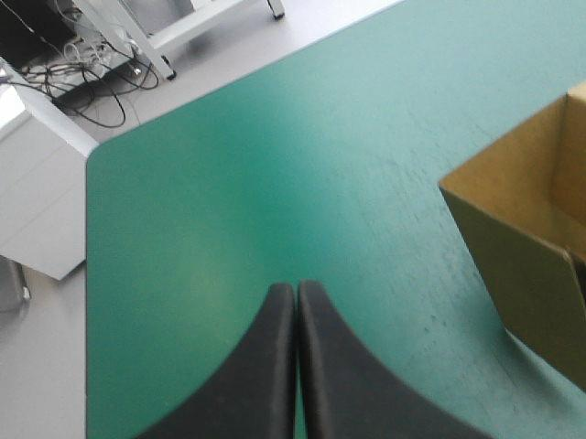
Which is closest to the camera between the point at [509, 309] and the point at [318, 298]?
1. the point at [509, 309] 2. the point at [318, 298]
2.
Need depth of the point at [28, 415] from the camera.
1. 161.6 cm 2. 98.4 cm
1.
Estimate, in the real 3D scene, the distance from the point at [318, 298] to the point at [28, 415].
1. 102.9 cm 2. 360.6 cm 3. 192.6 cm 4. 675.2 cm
3.
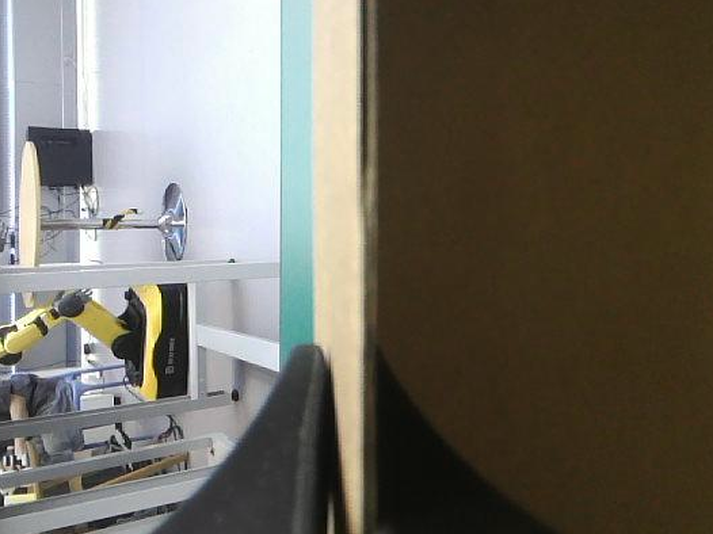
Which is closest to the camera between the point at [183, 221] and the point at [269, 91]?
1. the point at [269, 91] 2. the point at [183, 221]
1.
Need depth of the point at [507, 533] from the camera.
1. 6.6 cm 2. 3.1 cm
1.
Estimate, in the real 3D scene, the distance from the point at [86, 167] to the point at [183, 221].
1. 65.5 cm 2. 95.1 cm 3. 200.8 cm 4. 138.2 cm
3.
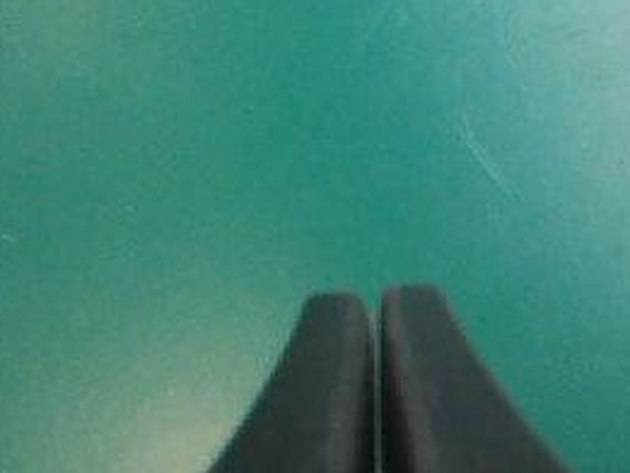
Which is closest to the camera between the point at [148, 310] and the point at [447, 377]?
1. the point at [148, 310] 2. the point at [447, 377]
2.
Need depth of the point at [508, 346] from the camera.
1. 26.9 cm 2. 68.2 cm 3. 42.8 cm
1.
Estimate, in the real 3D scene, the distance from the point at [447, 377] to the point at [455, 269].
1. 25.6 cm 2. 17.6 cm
2.
